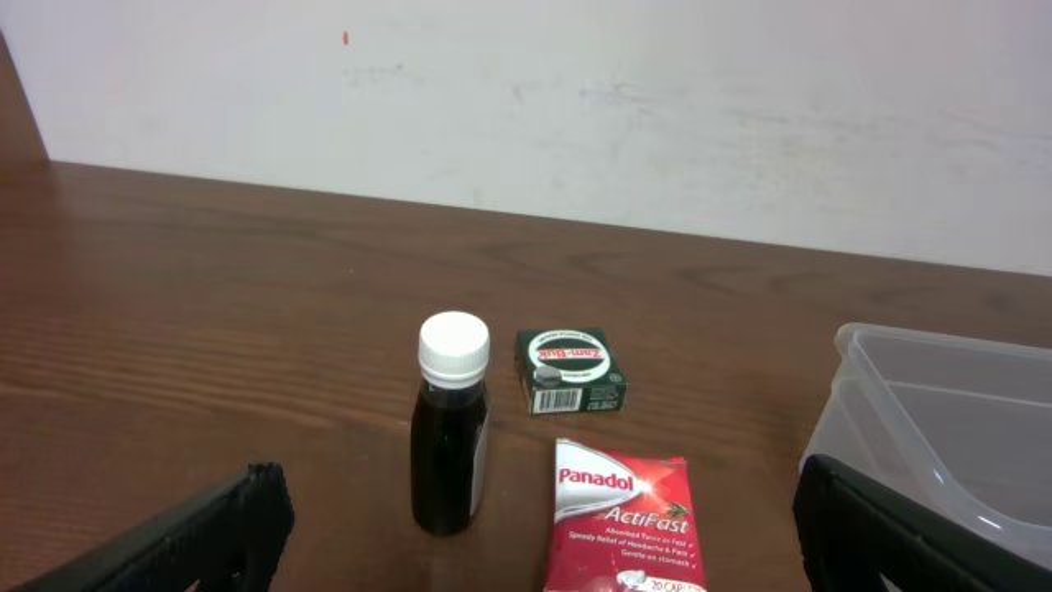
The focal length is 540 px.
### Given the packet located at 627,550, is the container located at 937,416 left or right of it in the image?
right

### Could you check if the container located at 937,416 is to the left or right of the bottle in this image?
right

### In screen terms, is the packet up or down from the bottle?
down

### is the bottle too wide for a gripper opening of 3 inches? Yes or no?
no

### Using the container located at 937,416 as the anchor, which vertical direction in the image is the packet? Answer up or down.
down

